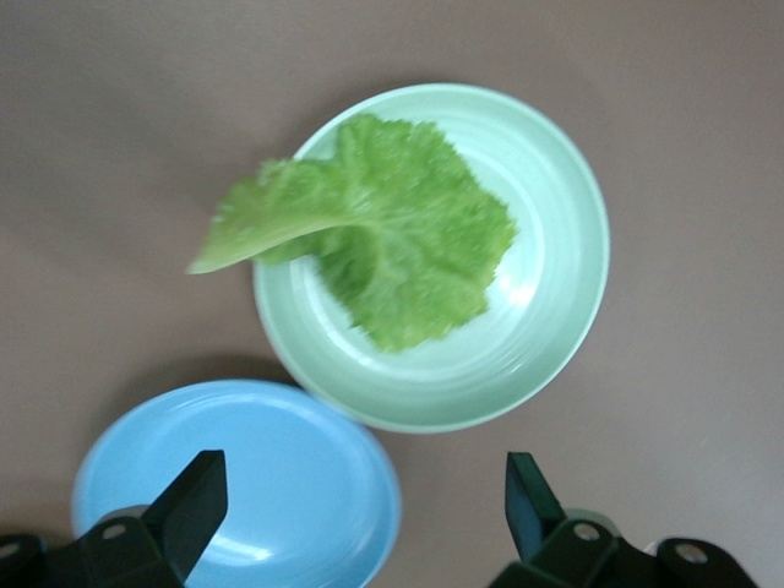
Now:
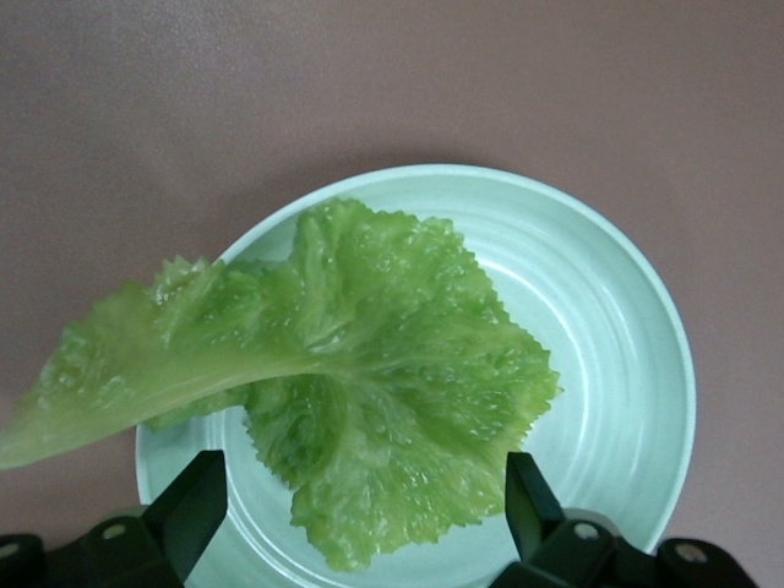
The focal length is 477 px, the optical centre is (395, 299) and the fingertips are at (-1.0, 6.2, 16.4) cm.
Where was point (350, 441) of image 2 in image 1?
[381, 267]
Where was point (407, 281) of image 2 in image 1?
[409, 165]
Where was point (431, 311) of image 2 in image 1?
[427, 184]
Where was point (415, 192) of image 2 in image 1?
[410, 105]
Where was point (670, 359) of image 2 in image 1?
[590, 208]
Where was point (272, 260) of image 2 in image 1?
[324, 158]
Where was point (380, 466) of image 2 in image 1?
[402, 282]
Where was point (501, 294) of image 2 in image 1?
[473, 171]
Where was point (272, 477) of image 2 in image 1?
[337, 303]
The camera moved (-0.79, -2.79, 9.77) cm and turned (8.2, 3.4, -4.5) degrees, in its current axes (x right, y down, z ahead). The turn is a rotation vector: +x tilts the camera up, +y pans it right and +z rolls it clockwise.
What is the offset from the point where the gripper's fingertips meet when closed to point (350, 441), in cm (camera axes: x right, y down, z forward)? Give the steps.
In image 1: (381, 267)
Lens distortion: small
Without the rotation = (381, 267) rotated by (-8.2, -3.4, 4.5) degrees = (352, 333)
Shift in y = 333 - 441 = -108 px
Pixels from centre = 333 - 299 = 34 px
Depth = (focal length × move down - pixels from centre × move ahead) / shift = (477 × (-2.79) - 34 × 9.77) / (-108) = (-1330.83 - 332.18) / (-108) = -1663.01 / (-108) = 15.4 cm
Right of the camera = (x - centre x) × depth / focal length = (350 - 395) × 15.4 / 477 = -1.5 cm
Down from the camera = (y - centre y) × depth / focal length = (441 - 299) × 15.4 / 477 = 4.6 cm
From the fingertips = (right, down, depth) - fingertips = (-1.5, 4.6, 15.4) - (-1.0, 6.2, 16.4) = (-0.5, -1.6, -1.0) cm
Would closing now pinch that exact spot? maybe
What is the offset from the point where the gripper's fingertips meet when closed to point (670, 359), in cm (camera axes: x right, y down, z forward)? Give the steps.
In image 1: (590, 208)
Lens distortion: small
Without the rotation = (590, 208) rotated by (-8.2, -3.4, 4.5) degrees = (559, 292)
Shift in x = 559 - 670 = -111 px
Pixels from centre = 559 - 395 = 164 px
Depth = (focal length × move right - pixels from centre × move ahead) / shift = (477 × (-0.79) - 164 × 9.77) / (-111) = (-376.83 - 1602.28) / (-111) = -1979.11 / (-111) = 17.8 cm
Right of the camera ≈ 10.4 cm
Down from the camera ≈ 2.3 cm
From the fingertips = (right, down, depth) - fingertips = (10.4, 2.3, 17.8) - (-1.0, 6.2, 16.4) = (11.4, -3.9, 1.4) cm
Would closing now pinch that exact spot? no
